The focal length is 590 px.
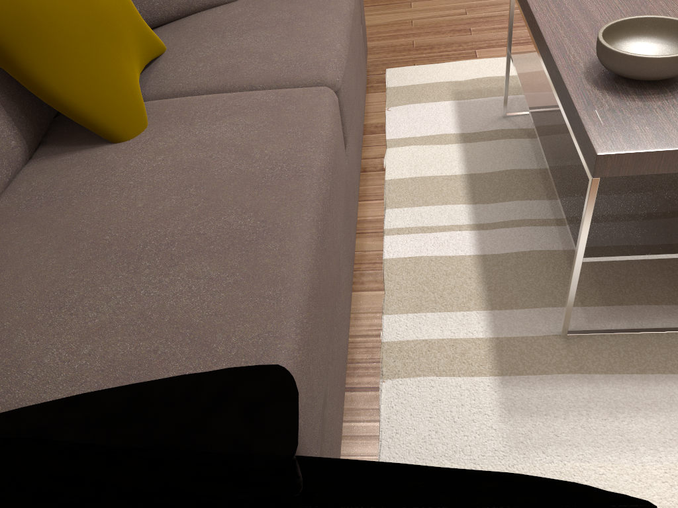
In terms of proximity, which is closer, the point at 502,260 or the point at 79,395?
the point at 79,395

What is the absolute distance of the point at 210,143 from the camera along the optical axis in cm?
131

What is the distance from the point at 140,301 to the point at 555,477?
3.01ft

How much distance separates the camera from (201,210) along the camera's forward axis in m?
1.13

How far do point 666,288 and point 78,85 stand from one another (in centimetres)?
155

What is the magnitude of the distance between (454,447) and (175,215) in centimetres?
79

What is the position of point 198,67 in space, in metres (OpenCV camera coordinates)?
(-0.40, -0.53, 1.66)

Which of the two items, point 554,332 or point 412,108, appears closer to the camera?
point 554,332

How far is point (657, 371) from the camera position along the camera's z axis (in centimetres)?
139

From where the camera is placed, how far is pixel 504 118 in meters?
2.29

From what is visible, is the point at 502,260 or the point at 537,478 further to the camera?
the point at 502,260

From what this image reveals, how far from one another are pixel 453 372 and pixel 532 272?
16.4 inches

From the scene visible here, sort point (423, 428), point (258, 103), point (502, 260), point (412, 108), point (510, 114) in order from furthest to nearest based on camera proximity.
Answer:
point (412, 108) → point (510, 114) → point (502, 260) → point (258, 103) → point (423, 428)

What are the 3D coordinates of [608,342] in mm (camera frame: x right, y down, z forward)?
(673, 221, 1466)

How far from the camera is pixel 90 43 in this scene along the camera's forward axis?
1.34m

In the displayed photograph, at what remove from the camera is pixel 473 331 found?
155cm

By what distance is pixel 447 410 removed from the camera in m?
1.39

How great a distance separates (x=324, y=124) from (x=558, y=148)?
711mm

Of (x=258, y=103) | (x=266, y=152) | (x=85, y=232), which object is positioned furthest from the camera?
(x=258, y=103)

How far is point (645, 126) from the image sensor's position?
3.85 feet

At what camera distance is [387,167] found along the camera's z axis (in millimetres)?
2157

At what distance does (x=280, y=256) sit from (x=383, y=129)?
1441 millimetres

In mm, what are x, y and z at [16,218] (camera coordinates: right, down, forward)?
(-658, -72, 1200)
